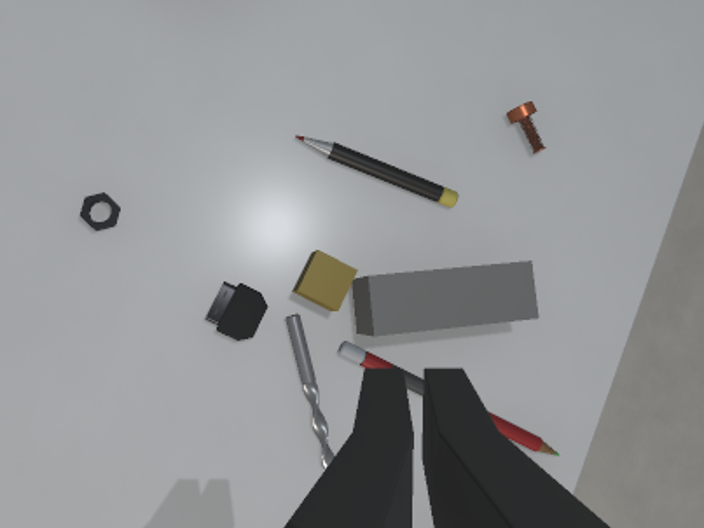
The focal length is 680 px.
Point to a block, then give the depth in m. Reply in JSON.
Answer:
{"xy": [444, 298], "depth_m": 0.323}

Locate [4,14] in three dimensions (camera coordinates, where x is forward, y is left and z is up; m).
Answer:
(0.326, 0.170, 0.122)

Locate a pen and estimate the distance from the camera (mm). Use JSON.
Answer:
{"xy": [416, 387], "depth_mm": 348}

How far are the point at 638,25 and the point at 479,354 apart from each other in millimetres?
215

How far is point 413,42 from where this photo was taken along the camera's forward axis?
36.9cm

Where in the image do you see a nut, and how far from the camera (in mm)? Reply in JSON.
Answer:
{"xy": [91, 203], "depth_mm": 323}

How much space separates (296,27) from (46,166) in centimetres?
14.5

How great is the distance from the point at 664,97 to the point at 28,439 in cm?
38.6

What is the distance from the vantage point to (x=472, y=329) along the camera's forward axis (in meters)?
0.365

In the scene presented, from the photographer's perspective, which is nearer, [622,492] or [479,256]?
[479,256]

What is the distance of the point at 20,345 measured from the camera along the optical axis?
1.044 feet

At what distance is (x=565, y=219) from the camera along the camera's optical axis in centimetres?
38.0

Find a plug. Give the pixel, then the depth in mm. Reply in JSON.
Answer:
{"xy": [238, 312], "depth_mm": 331}

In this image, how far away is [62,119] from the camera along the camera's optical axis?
32.9cm

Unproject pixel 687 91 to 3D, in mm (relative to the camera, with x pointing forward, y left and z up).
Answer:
(402, -197, 101)

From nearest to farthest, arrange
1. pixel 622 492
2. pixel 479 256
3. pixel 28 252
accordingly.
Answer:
pixel 28 252 → pixel 479 256 → pixel 622 492

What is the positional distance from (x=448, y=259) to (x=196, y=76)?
0.532ft

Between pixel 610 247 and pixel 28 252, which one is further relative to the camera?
pixel 610 247

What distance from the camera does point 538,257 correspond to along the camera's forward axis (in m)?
0.375

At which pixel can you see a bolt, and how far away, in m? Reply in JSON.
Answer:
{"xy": [528, 126], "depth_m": 0.369}

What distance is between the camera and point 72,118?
0.330 m

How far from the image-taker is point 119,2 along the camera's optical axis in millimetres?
338

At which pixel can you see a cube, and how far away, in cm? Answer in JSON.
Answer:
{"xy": [325, 280], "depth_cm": 32.8}
